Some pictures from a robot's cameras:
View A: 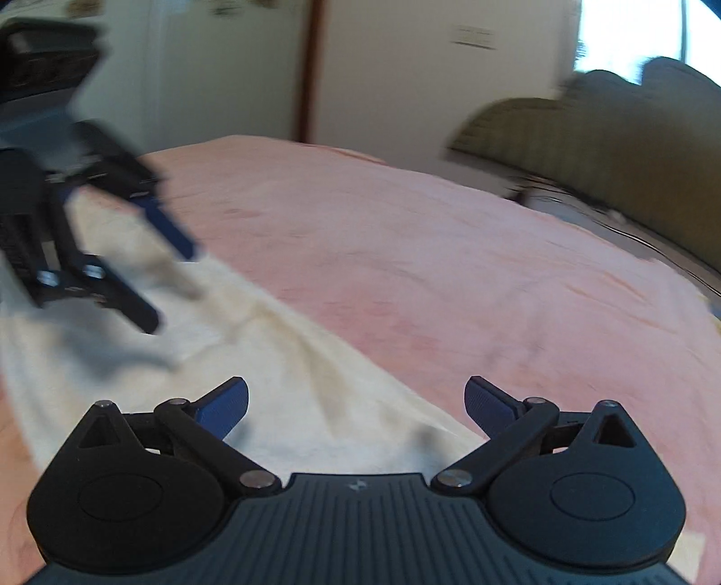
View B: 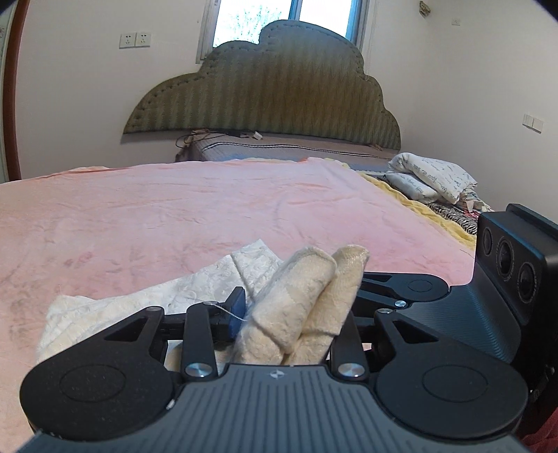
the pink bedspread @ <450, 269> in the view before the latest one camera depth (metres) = 0.359
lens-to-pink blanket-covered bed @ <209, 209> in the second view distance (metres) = 0.509
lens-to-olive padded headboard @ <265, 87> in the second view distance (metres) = 1.413
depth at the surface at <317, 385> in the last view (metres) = 0.056
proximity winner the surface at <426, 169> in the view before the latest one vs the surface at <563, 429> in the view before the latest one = surface at <563, 429> in the view before the latest one
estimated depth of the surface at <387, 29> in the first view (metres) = 1.190
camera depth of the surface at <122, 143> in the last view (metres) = 1.247
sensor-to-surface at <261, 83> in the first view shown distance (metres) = 1.279
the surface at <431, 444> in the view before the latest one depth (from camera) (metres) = 0.185
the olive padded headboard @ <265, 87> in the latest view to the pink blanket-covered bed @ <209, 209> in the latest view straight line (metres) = 1.240
